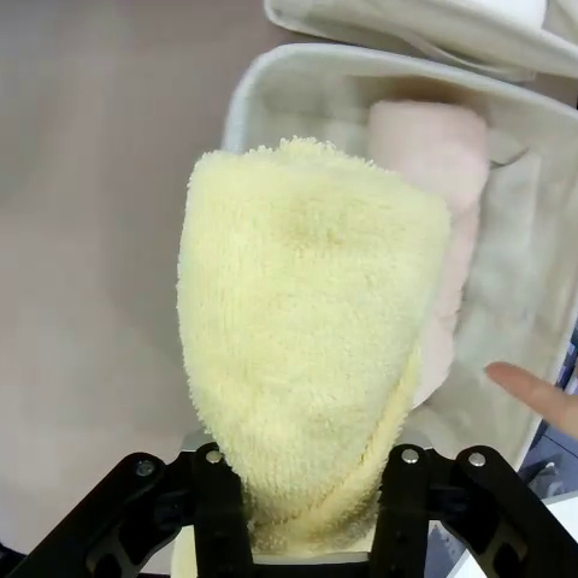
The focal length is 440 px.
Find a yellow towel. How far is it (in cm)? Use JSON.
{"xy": [307, 337], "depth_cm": 10.0}
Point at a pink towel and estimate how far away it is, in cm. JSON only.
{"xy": [441, 164], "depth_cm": 23.0}
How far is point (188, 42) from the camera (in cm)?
25.4
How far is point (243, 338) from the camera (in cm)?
10.3
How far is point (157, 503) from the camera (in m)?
0.097
